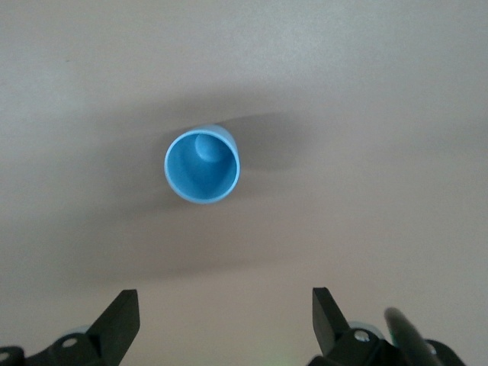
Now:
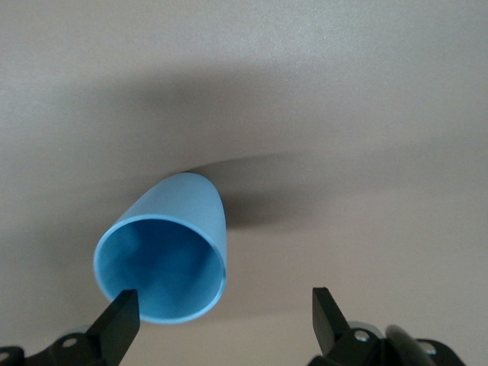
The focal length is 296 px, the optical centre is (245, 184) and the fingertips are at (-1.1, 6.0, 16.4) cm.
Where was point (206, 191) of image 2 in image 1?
[228, 133]
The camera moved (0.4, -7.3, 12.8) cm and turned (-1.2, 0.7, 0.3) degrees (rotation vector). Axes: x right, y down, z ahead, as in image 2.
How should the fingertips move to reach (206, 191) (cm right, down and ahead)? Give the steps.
In image 1: (228, 133)
Lens distortion: small
Without the rotation = (228, 133) rotated by (1.2, -0.7, -0.3) degrees = (224, 127)
Parallax in y = 127 - 191 = -64 px
Pixels from centre = 127 - 184 = -57 px
Depth = (focal length · move down - pixels from centre · move ahead) / parallax = (296 · (-7.3) - (-57) · 12.8) / (-64) = (-2160.8 - (-729.6)) / (-64) = -1431.2 / (-64) = 22.4 cm
Right of the camera = (x - centre x) · depth / focal length = (206 - 245) · 22.4 / 296 = -3.0 cm
Down from the camera = (y - centre y) · depth / focal length = (191 - 184) · 22.4 / 296 = 0.5 cm
Offset = (right, down, depth) - fingertips = (-3.0, 0.5, 22.4) - (-1.1, 6.0, 16.4) = (-1.9, -5.5, 6.0) cm
Between the fingers? no
